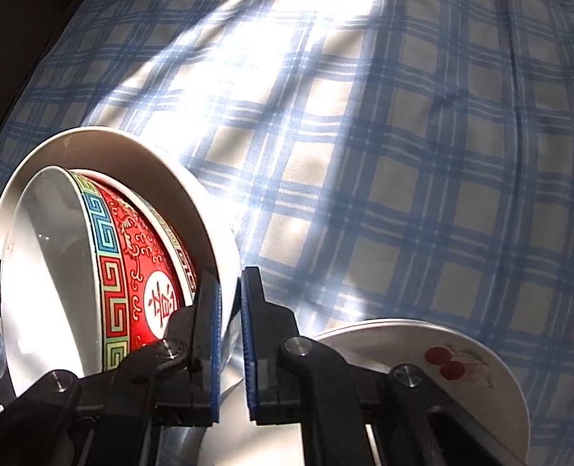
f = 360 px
(1) Camera distance of the bowl seen at (138, 259) in centimeters? Roughly is fine. Write "None" for anything that's not in the picture.
Solution: 11 centimetres
(2) how far away is the cherry-printed plate seen at (444, 356) from the camera in this shot
(in centimeters) Roughly is fine. Write "None" for anything that's not in the picture.
Solution: 17 centimetres
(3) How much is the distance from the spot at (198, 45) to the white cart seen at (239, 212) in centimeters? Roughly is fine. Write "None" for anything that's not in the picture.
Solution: None
(4) I'm wondering how far the spot at (484, 244) is from the spot at (141, 38). (in centimeters) Roughly is fine.
Solution: 34 centimetres
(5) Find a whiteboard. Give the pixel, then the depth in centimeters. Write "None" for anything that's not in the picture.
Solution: None
